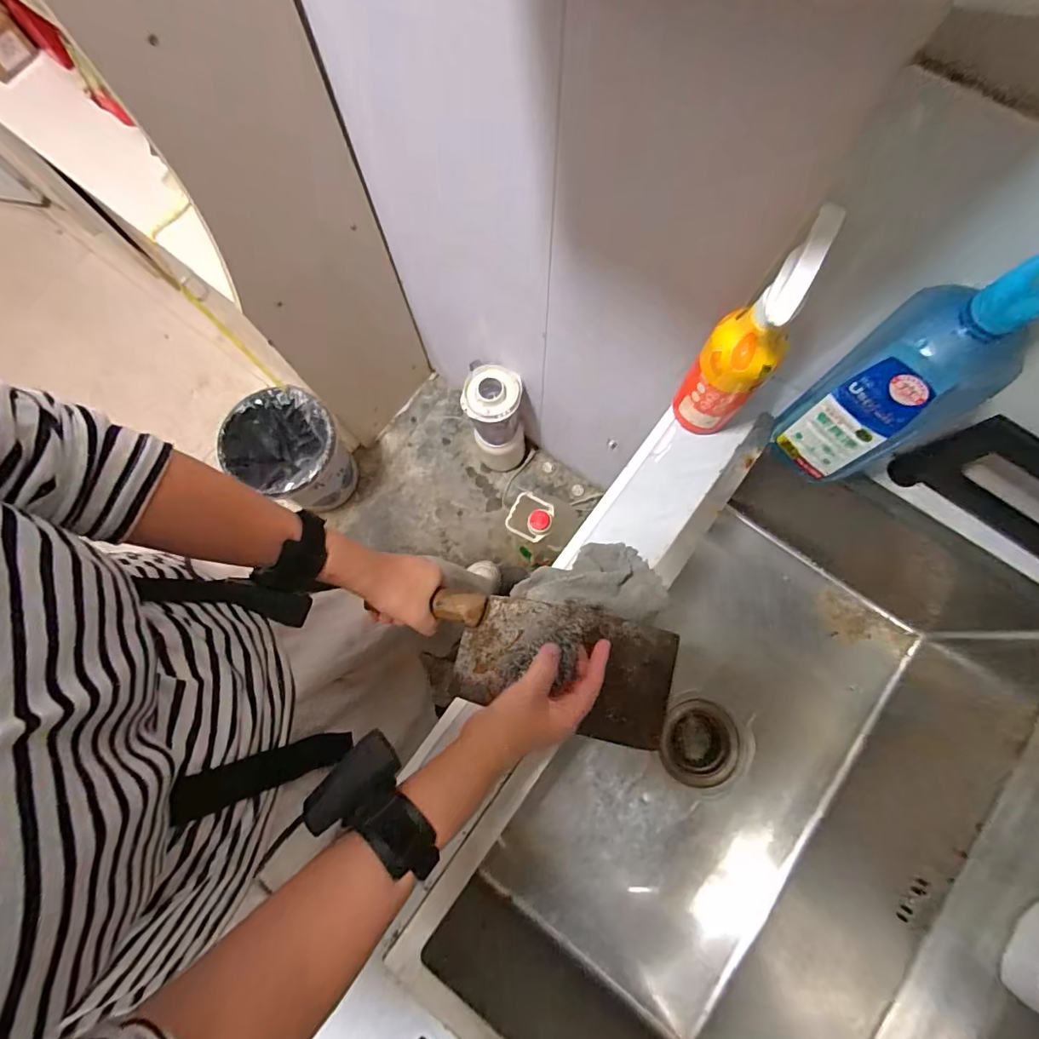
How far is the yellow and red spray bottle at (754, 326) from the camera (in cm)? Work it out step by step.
Edge pixels: (845, 213), (672, 412)
True size ≈ 24.3 cm
Size in the image = √((845 - 672)² + (412 - 213)²) = 264 px
Focal length ≈ 500 px
Distance from the camera = focal length × true size / size in the image = 500 × 24.3 / 264 = 46.0 cm
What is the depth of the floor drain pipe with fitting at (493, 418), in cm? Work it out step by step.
Edge pixels: (491, 364), (496, 471)
True size ≈ 25.9 cm
Size in the image = √((496 - 491)² + (471 - 364)²) = 107 px
Distance from the camera = focal length × true size / size in the image = 500 × 25.9 / 107 = 121.0 cm
